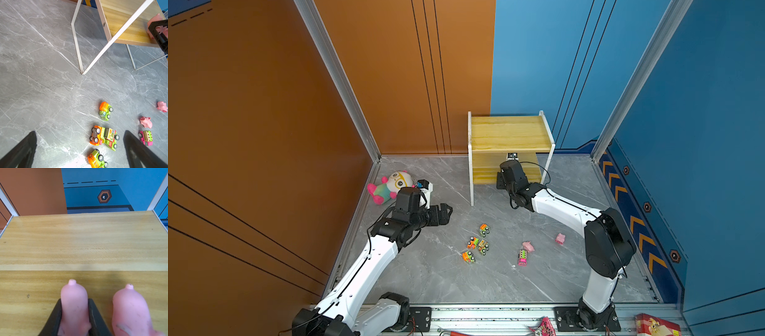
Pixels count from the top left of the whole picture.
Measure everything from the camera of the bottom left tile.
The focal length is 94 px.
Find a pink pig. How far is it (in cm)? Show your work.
Position in the image: (73, 294)
Edge pixels: (61, 307), (87, 309)
Apparent span = √((87 − 61)² + (309 − 307)²) = 26 px
Real span ≈ 2.2 cm
Distance = focal length × real span ÷ apparent span = 94 × 2.2 ÷ 26 = 8.0 cm
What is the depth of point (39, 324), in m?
0.10
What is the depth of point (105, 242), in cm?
15.0
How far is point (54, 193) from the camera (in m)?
0.32
